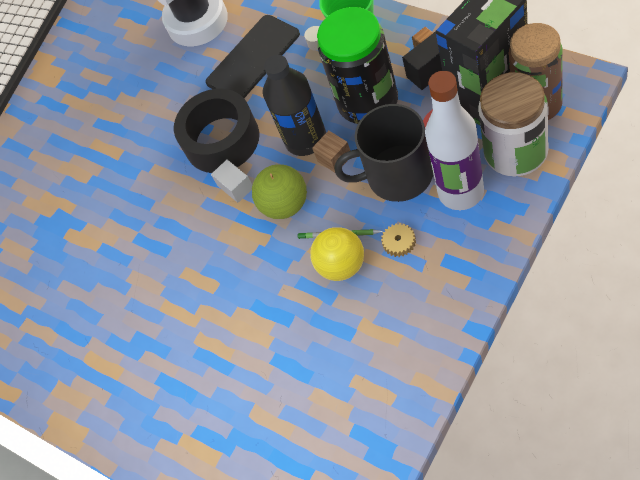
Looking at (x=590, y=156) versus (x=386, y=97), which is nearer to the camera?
(x=386, y=97)

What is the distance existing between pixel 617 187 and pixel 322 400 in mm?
1205

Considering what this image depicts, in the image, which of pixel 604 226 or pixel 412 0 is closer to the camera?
pixel 604 226

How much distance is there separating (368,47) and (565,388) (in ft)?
3.30

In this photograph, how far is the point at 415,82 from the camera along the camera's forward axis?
4.414 ft

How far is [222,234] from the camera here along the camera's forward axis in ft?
4.28

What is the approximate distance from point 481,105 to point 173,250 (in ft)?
1.49

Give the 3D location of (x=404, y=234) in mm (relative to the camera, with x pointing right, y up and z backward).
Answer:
(107, 7, -1230)

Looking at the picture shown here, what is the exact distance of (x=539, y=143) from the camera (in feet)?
3.93

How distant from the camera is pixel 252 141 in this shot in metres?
1.34

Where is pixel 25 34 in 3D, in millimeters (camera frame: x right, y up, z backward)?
(-470, 328, -1544)

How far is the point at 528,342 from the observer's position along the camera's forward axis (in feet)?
6.57

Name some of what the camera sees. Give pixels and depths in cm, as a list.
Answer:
- box (479, 45): 115.9 cm
- mug (388, 143): 129.8 cm

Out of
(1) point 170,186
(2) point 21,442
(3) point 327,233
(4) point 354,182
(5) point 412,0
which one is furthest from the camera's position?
(5) point 412,0

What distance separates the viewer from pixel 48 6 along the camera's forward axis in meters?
1.56

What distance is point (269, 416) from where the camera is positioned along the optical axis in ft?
3.82

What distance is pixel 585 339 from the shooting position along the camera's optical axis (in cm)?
197.9

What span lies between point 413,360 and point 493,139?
28.7 cm
